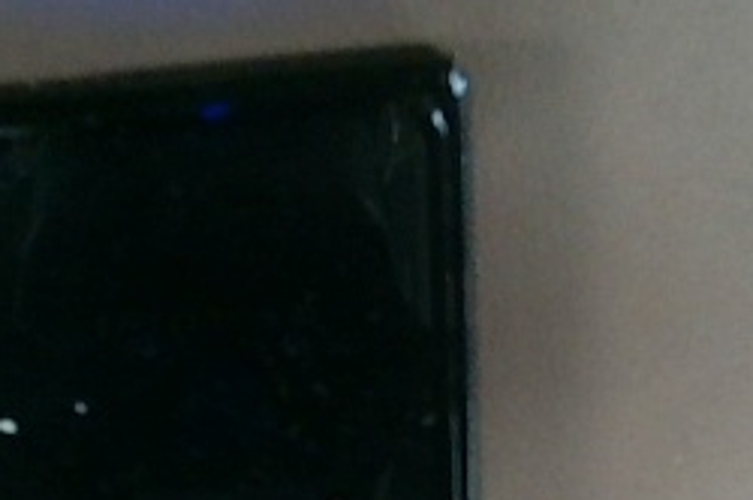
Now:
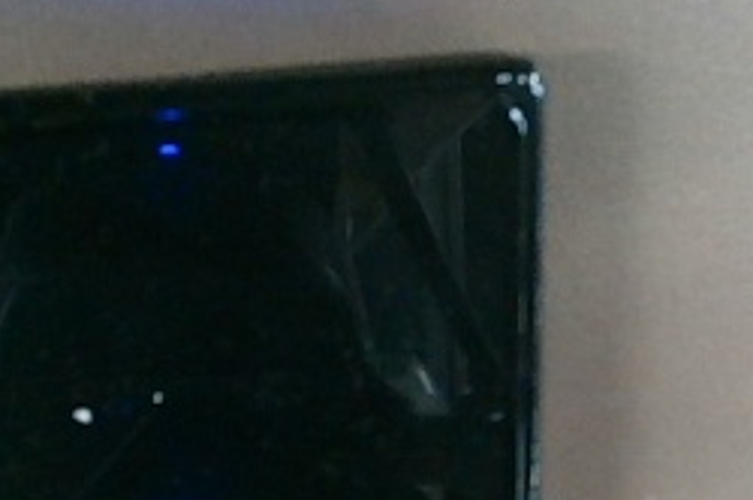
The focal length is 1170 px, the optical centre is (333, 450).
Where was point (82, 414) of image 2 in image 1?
moved
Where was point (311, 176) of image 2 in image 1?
moved
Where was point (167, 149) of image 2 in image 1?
moved
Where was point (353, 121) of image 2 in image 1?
moved
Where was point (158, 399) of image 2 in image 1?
moved
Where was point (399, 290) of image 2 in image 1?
moved
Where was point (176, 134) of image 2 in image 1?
moved
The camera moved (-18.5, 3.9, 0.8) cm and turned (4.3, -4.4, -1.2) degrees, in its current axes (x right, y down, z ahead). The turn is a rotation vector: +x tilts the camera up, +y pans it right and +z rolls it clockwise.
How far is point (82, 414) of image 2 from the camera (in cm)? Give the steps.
Match in image 1: it moved, so can't triangulate
Depth: about 11.2 cm
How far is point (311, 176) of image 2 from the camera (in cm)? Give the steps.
Match in image 1: it moved, so can't triangulate
Depth: about 10.5 cm
